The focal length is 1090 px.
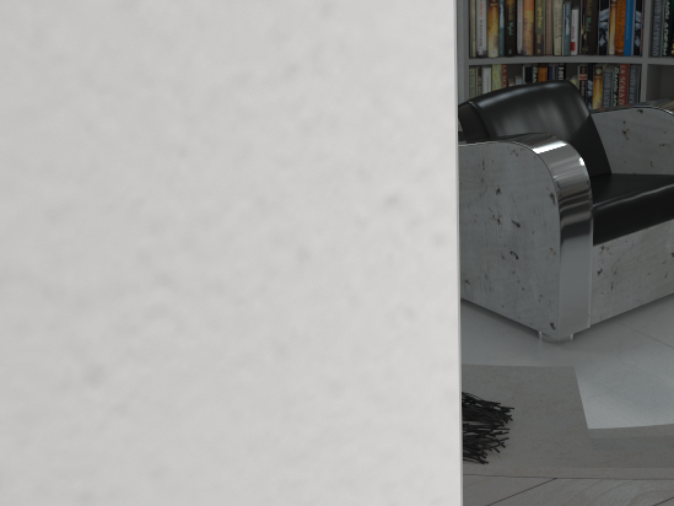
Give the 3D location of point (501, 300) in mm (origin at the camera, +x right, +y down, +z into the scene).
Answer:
(567, 164, 3743)

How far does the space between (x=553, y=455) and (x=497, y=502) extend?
0.47 meters

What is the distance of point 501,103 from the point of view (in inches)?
155

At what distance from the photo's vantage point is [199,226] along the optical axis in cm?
27

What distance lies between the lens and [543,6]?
18.3 ft

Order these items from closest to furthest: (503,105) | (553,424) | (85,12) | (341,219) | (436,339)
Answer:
(85,12) → (341,219) → (436,339) → (553,424) → (503,105)

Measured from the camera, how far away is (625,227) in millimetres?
3630

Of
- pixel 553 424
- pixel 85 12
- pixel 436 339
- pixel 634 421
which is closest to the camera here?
pixel 85 12

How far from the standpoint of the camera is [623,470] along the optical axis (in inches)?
62.1

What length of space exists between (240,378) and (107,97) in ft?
0.27

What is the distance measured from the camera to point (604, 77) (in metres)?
5.65

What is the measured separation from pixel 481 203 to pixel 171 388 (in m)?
3.48

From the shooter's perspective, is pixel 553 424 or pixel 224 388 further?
pixel 553 424

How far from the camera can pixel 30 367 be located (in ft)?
0.84

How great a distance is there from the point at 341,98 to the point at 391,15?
0.02 meters

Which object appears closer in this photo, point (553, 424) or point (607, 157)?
point (553, 424)

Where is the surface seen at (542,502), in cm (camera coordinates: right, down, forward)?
(29, 35, 151)

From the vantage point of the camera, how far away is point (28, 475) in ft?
0.86

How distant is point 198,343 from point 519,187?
332 centimetres

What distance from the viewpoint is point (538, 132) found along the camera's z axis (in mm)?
3969

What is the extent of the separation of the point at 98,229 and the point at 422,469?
0.13 meters

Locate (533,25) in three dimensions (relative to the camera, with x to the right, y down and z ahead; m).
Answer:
(1.01, -1.17, 5.65)

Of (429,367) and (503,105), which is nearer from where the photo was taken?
(429,367)
